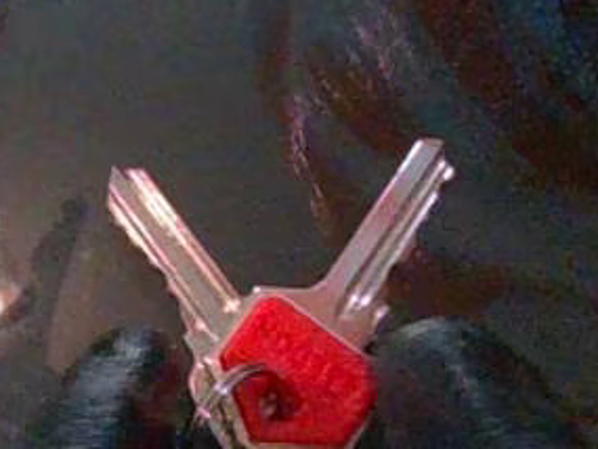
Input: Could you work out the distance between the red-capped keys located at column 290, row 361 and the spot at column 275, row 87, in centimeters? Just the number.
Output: 5.3
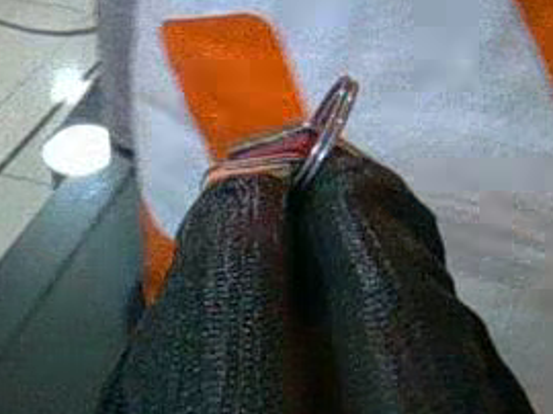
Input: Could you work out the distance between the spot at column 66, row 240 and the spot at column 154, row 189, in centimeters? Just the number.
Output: 14.0
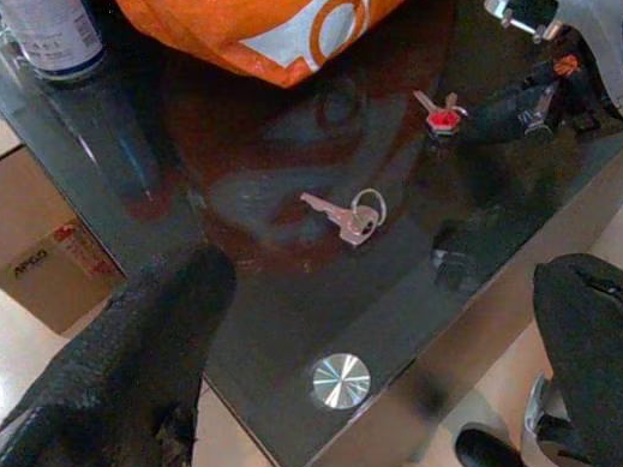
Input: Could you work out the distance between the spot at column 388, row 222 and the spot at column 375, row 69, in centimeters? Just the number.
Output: 14.7
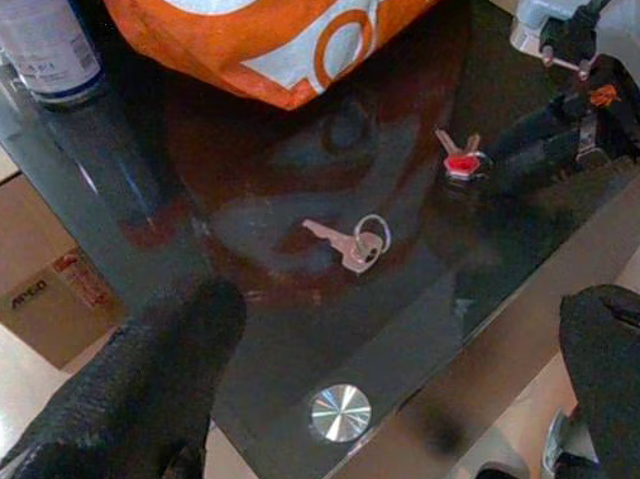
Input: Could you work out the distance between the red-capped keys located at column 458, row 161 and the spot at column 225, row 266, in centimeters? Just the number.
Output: 15.9
